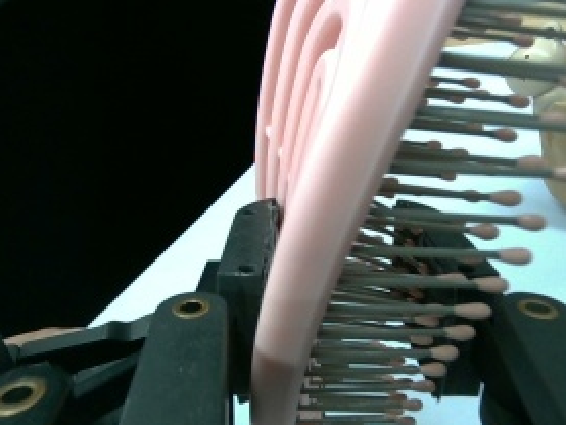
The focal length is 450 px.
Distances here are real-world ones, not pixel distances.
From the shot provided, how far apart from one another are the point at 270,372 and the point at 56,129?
3.718ft

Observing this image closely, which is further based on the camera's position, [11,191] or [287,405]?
[11,191]

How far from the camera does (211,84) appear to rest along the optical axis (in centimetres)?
127.8

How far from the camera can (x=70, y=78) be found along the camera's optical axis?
104.4 centimetres

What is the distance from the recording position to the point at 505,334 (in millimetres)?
68

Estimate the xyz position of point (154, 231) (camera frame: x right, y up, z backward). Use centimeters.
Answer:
(-36.0, -5.5, -126.3)

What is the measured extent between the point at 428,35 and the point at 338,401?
7.1 cm

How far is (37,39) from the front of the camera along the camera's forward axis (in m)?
0.993

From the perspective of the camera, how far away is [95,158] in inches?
43.69

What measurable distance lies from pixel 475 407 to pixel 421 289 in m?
0.161

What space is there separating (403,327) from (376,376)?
13 mm

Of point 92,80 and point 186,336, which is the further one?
point 92,80

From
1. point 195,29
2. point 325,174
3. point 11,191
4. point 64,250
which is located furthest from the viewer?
point 195,29

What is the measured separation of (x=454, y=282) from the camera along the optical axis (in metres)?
0.073

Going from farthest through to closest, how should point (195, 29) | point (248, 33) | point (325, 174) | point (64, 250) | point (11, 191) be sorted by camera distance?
point (248, 33) → point (195, 29) → point (64, 250) → point (11, 191) → point (325, 174)

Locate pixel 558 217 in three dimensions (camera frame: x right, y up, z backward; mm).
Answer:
(157, -3, -246)

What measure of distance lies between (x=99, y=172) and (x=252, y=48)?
581 mm

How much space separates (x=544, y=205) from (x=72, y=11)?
1100mm

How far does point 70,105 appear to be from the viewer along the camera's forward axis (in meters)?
1.054

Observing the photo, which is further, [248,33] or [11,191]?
[248,33]

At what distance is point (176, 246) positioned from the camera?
0.503 m

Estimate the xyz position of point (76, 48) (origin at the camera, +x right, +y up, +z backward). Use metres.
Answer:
(-0.479, 0.383, -1.042)

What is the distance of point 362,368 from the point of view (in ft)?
0.274
